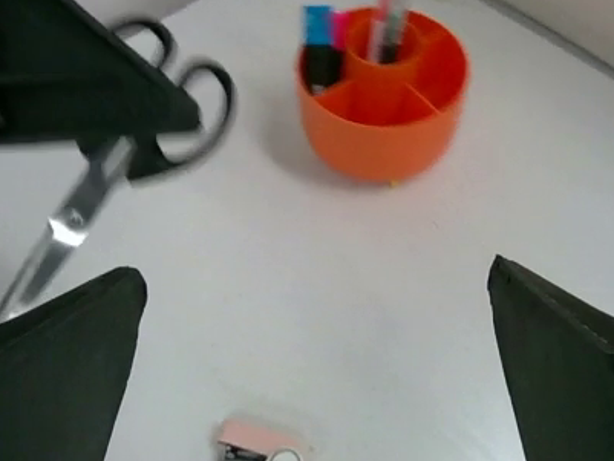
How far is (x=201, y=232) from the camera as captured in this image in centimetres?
53.6

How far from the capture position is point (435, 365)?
46.6 cm

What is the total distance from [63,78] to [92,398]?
14.5 cm

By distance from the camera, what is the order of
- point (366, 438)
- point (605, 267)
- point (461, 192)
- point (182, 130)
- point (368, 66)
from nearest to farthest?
point (182, 130)
point (366, 438)
point (368, 66)
point (605, 267)
point (461, 192)

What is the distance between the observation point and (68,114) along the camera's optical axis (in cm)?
22.8

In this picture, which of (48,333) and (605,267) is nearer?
(48,333)

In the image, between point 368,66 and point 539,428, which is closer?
point 539,428

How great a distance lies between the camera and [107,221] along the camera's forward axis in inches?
21.49

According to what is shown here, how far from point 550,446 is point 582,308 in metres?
0.026

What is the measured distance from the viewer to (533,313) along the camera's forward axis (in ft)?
0.379

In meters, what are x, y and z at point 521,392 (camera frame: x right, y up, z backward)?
(0.044, -0.033, -0.124)

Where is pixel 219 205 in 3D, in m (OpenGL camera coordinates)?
(-0.078, 0.023, -0.550)

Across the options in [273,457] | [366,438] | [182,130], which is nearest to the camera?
[182,130]

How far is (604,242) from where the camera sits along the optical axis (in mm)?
516

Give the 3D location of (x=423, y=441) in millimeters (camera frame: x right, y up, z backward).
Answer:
(84, -151, -438)

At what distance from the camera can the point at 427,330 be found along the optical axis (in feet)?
1.580

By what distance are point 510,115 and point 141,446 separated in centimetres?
44.6

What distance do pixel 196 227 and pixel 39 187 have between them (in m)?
0.158

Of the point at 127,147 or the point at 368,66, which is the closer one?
the point at 127,147

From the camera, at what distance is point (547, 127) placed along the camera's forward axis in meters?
0.584

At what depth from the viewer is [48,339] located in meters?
0.104

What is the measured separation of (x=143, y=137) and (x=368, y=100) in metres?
0.297

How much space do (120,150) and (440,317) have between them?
0.311m
